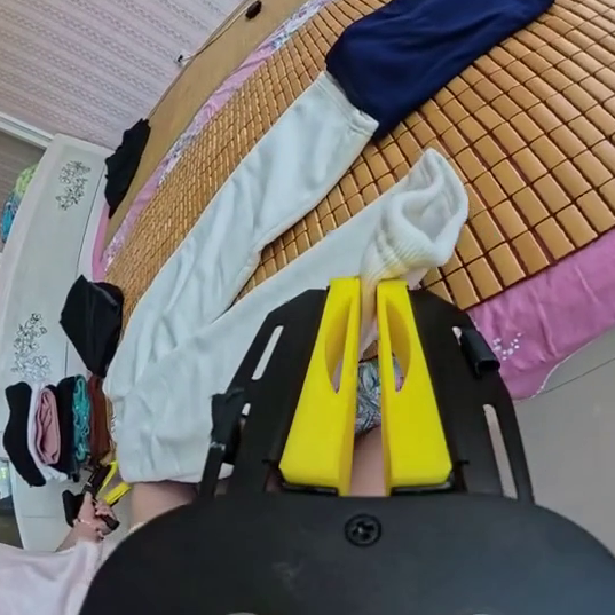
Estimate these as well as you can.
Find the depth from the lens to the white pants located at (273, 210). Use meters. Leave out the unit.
0.441
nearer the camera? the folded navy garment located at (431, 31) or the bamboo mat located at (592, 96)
bamboo mat
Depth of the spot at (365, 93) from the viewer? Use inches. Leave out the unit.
13.9
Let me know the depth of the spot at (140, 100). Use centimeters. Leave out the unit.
154.8
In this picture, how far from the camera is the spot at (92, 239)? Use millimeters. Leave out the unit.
1524
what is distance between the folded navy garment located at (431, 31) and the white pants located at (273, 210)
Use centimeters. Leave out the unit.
32.3
